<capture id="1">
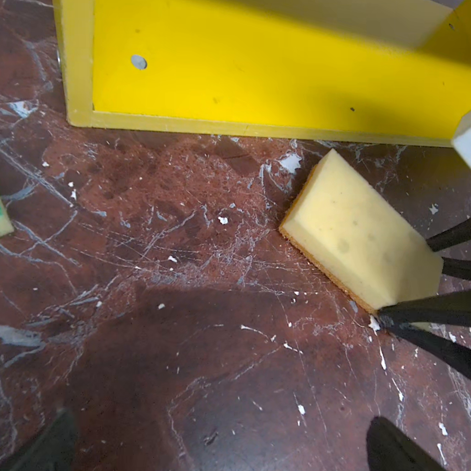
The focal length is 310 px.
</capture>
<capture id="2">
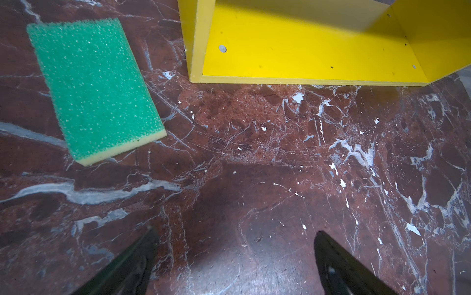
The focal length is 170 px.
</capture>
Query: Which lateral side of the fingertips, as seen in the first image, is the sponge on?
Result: right
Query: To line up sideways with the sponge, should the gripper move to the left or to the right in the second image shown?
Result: left
